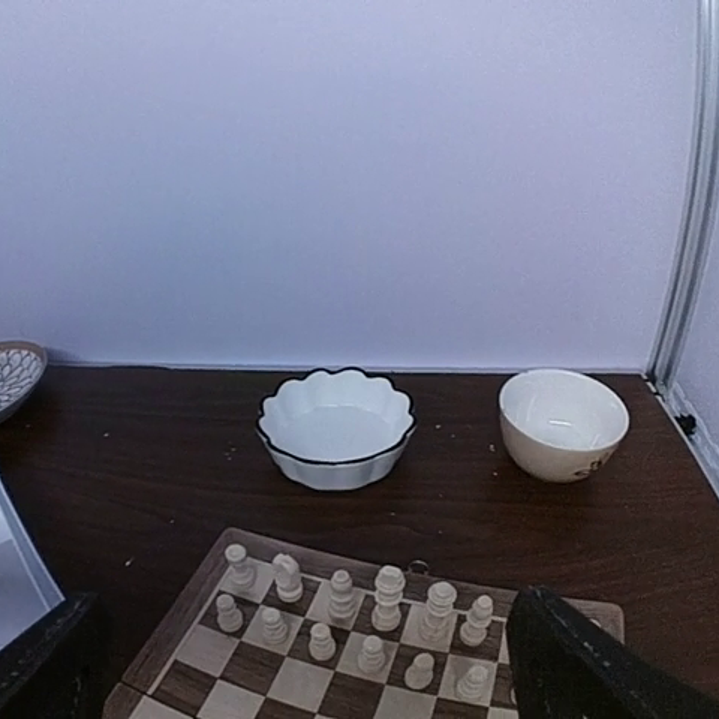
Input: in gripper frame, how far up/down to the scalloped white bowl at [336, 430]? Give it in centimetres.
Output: down by 17.1
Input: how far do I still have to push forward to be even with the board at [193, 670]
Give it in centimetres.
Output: 9.9
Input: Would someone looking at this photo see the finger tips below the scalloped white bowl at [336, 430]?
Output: yep
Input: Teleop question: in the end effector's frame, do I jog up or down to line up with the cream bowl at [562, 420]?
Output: down
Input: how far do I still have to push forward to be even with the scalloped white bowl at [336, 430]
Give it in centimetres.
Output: 34.8
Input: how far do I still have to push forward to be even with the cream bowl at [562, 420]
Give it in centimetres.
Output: 30.5
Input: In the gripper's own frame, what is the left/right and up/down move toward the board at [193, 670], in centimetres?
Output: left by 6.7, then down by 18.8
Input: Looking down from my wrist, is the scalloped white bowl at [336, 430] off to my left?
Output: nope
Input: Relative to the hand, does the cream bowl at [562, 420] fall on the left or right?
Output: right
